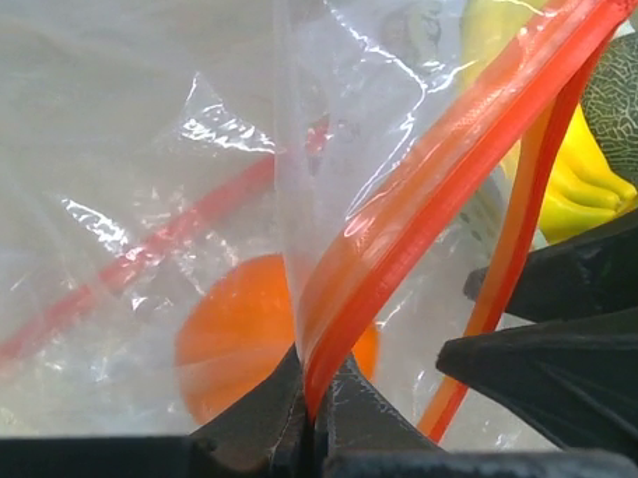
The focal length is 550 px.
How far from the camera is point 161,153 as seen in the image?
0.317 m

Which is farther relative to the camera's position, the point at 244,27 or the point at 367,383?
the point at 244,27

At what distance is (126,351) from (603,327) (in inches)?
9.16

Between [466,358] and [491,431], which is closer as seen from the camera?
[466,358]

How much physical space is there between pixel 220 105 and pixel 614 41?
277mm

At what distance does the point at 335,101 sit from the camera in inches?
13.28

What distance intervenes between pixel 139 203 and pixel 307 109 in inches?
4.54

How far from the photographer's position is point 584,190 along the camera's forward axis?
330 millimetres

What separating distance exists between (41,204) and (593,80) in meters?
0.358

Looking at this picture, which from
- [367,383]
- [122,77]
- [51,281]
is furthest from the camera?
[122,77]

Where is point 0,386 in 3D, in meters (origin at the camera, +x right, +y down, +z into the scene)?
(-0.154, 0.072, 0.269)

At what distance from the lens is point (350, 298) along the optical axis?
0.299ft

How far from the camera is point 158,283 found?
304mm

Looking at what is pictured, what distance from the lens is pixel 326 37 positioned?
344mm

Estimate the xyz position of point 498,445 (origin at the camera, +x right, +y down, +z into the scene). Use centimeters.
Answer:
(12.4, 14.2, 36.4)

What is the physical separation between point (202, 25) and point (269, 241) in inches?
5.45

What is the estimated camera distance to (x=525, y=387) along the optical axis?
180mm

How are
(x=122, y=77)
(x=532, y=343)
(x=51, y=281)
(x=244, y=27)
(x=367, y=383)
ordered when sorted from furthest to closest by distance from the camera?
(x=244, y=27), (x=122, y=77), (x=51, y=281), (x=532, y=343), (x=367, y=383)

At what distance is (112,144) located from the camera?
0.308 metres

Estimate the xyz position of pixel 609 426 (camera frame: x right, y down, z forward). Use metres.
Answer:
(0.094, 0.061, 0.168)

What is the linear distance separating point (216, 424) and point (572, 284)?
17.5 centimetres

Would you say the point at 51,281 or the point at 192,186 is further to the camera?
the point at 192,186

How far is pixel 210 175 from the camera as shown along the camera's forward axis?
325 mm
